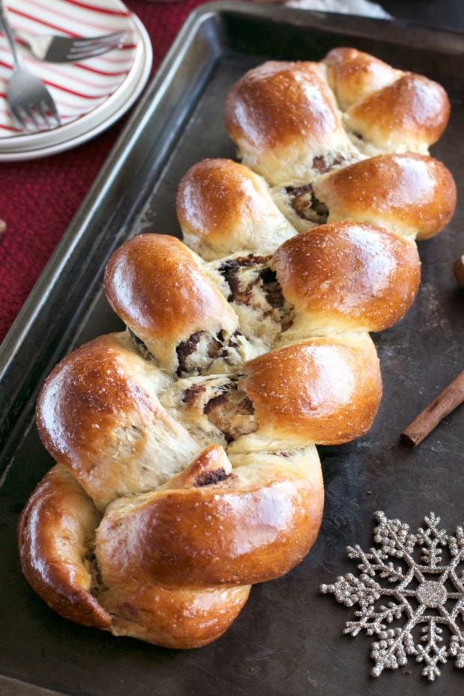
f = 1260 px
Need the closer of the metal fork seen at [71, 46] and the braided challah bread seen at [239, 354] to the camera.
The braided challah bread

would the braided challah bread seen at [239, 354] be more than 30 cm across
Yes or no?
No

